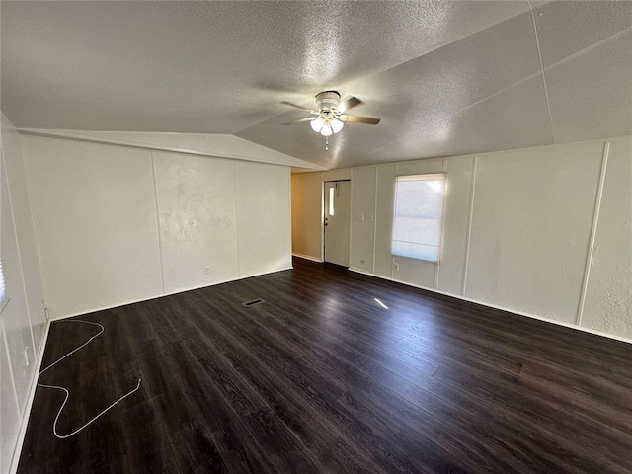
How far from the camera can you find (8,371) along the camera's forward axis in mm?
1562

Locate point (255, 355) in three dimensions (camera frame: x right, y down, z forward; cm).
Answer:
(-59, 116, 254)

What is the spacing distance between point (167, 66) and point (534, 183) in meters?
4.13

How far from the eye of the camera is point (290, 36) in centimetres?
157

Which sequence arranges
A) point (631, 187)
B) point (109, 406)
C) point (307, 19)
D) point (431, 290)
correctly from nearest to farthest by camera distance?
1. point (307, 19)
2. point (109, 406)
3. point (631, 187)
4. point (431, 290)

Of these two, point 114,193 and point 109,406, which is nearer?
point 109,406

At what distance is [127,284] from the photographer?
375 centimetres

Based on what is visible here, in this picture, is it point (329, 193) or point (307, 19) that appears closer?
point (307, 19)

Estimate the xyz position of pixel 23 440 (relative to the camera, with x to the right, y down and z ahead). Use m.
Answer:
(-1.84, 1.28, 1.63)

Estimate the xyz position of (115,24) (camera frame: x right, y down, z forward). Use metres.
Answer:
(-1.03, -1.09, 1.33)

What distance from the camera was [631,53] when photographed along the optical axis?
1.68 meters

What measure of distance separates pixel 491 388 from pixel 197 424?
2274mm

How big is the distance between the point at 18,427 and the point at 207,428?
45.7 inches

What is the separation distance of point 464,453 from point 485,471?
122mm

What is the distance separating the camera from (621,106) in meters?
2.25

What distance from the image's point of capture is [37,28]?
1289 millimetres

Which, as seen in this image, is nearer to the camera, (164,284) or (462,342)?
(462,342)

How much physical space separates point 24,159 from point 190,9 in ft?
10.4

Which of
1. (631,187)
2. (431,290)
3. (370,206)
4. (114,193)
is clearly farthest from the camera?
(370,206)

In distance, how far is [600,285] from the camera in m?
2.94

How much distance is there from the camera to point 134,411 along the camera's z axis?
1.88 meters

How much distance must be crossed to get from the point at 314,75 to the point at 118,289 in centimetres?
380

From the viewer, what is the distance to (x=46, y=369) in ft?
7.64
